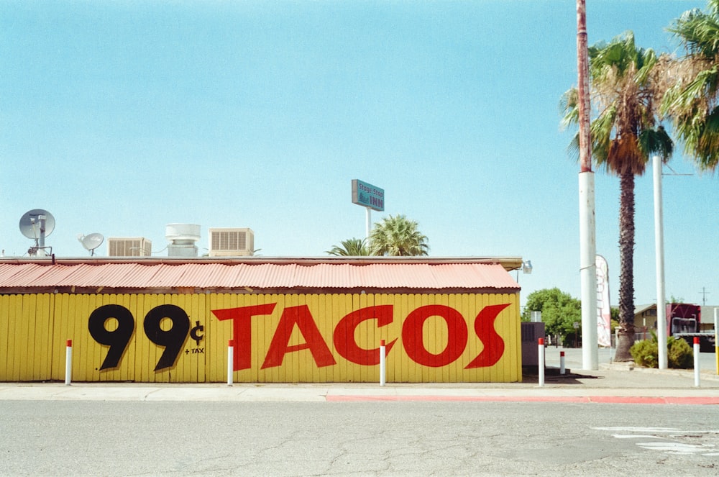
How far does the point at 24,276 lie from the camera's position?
18.2m

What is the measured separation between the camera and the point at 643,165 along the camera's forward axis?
2614cm

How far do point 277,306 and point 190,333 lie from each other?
2.27 m

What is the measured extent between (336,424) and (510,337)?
8466 mm

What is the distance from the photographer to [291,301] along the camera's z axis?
17719 millimetres

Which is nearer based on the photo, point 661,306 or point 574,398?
point 574,398

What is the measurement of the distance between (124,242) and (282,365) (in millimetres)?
11642

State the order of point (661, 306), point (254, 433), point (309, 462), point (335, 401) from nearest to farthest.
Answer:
point (309, 462) < point (254, 433) < point (335, 401) < point (661, 306)

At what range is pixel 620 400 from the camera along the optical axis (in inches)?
541

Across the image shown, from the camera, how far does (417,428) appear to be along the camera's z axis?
32.1 ft

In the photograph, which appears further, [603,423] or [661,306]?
[661,306]

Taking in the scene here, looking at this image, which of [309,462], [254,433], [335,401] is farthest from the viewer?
[335,401]

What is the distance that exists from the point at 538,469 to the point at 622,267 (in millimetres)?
20787

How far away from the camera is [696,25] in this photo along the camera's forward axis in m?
19.9

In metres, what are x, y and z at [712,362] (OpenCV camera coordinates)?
(16.25, 5.70, 32.19)

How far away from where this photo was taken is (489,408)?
480 inches

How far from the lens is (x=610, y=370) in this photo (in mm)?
22562

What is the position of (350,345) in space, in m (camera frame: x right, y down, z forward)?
(-0.23, 2.70, 17.61)

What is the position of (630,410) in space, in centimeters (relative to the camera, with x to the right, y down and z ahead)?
(467, 295, 1201)

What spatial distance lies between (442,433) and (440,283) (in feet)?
28.4

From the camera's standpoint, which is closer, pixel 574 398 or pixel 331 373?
pixel 574 398

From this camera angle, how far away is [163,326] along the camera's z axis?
57.9 ft

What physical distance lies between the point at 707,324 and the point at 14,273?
74956 mm
